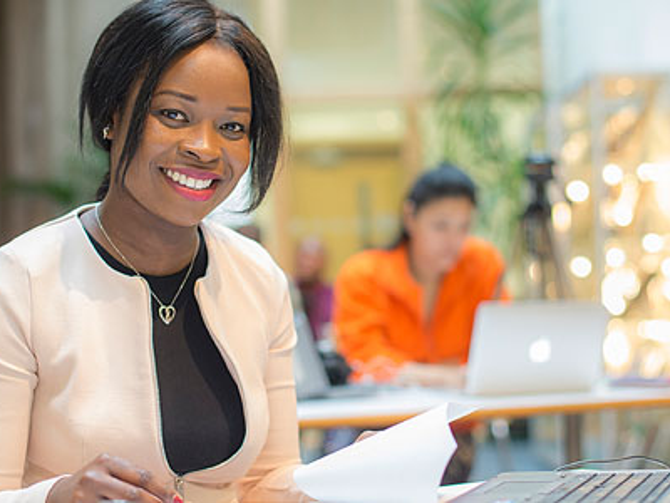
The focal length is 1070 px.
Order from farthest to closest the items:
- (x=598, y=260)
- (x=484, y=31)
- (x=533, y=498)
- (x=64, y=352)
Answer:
(x=484, y=31) → (x=598, y=260) → (x=64, y=352) → (x=533, y=498)

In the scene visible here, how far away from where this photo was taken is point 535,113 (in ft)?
23.5

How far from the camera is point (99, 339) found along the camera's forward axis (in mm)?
1364

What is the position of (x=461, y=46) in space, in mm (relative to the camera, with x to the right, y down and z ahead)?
(872, -1415, 7394)

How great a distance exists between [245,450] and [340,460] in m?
0.31

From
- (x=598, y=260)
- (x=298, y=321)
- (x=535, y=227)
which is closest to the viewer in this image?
(x=298, y=321)

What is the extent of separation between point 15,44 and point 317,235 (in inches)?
104

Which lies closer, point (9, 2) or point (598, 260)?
point (598, 260)

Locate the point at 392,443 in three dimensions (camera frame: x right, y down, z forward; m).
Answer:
(0.06, 0.20, 1.12)

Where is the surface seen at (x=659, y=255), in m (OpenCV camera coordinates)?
(1.67, 0.02, 5.54)

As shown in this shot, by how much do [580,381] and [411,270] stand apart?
0.91 m

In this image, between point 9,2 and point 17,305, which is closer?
point 17,305

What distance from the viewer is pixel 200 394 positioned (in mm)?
1438

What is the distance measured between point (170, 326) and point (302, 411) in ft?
4.10

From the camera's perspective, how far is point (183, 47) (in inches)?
53.8

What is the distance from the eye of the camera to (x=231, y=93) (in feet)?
4.58

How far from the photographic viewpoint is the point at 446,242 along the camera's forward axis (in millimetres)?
3454

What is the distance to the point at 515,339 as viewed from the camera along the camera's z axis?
2717 millimetres

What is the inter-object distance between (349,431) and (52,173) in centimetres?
521

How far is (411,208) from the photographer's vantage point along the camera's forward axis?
11.7 ft

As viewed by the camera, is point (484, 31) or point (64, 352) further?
point (484, 31)

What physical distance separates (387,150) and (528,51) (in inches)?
47.2

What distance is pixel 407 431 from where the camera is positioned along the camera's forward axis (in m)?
1.12
